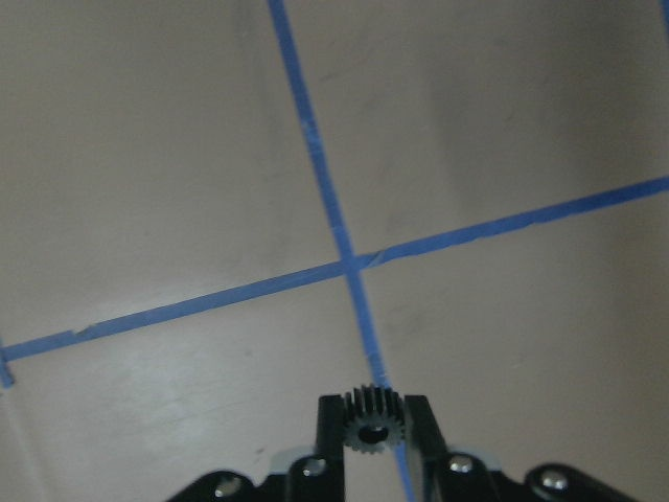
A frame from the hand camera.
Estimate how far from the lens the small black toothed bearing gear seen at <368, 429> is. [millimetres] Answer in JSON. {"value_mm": 157}
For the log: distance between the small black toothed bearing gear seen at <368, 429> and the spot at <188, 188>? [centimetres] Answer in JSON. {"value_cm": 21.2}
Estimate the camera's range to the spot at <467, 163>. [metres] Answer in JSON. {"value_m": 0.311}
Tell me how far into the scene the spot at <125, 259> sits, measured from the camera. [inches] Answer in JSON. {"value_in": 12.5}
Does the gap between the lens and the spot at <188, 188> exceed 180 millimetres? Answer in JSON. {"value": true}
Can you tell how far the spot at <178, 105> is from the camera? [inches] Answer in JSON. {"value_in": 12.1}
